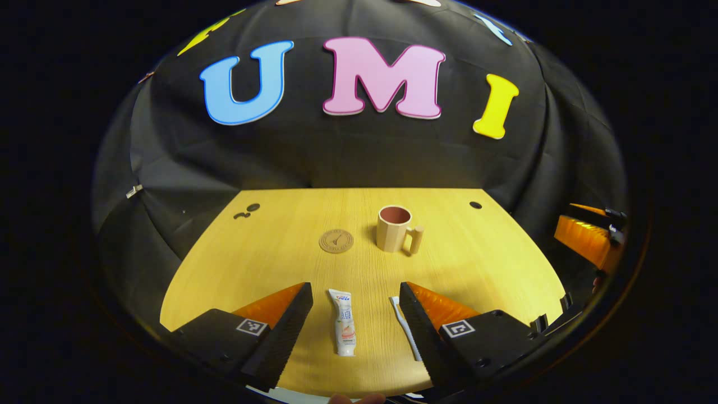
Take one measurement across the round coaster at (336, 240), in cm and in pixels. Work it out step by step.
Real size ≈ 9.0 cm
Edges: (318, 241), (353, 241)
Apparent size = 353 - 318 = 35 px
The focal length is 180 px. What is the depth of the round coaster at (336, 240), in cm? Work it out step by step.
Distance = focal length × real size / apparent size = 180 × 9.0 / 35 = 46.3 cm
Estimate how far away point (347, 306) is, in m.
0.27
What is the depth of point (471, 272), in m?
0.34
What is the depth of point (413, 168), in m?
0.64
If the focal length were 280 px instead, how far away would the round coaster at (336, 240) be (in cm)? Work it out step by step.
Distance = focal length × real size / apparent size = 280 × 9.0 / 35 = 72.0 cm
